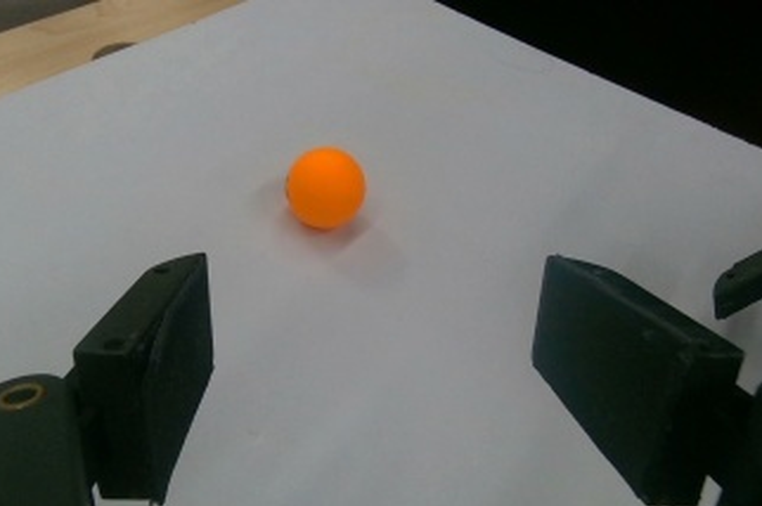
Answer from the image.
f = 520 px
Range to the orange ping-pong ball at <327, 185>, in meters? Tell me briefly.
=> The camera sees the orange ping-pong ball at <327, 185> at a depth of 0.245 m.
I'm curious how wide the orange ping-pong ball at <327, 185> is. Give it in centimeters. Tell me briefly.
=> The real-world width of the orange ping-pong ball at <327, 185> is close to 3.8 cm.
